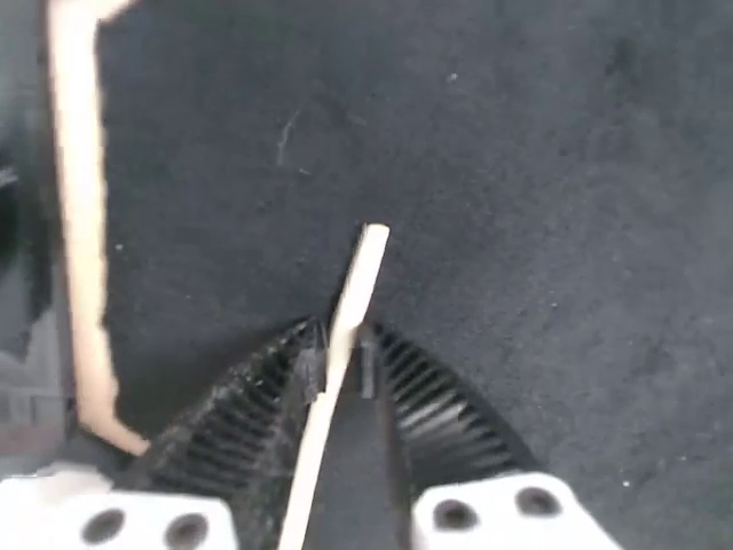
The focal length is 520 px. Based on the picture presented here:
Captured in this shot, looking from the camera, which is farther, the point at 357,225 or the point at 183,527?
the point at 357,225

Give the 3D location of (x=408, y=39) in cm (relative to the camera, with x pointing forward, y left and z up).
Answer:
(9.4, -0.9, 4.1)

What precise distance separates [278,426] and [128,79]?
7.0cm

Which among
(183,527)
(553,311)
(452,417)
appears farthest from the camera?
(553,311)

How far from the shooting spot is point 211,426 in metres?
0.095

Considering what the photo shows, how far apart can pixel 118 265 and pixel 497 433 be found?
84mm

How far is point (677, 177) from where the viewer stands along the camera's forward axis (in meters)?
0.105

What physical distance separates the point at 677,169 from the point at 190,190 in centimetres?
9.7

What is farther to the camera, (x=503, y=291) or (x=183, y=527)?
(x=503, y=291)

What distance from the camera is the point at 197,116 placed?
3.89 inches

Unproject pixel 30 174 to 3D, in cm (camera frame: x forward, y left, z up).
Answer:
(10.0, 6.3, 1.8)

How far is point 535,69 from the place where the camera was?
0.096 meters

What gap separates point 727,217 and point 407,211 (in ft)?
0.218

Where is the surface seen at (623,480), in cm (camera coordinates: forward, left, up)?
(14.3, -7.2, -5.9)

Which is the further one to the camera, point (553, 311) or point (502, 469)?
point (553, 311)

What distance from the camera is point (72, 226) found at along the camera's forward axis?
0.352 feet

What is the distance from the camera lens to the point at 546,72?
3.80 inches

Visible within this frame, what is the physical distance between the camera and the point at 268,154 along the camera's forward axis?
0.102 meters

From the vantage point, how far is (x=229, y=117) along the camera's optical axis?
0.099 meters

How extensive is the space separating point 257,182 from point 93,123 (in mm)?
32

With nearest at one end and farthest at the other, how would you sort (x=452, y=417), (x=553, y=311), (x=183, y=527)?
(x=183, y=527)
(x=452, y=417)
(x=553, y=311)

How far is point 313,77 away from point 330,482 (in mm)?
103

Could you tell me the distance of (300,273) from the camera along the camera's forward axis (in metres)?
0.112
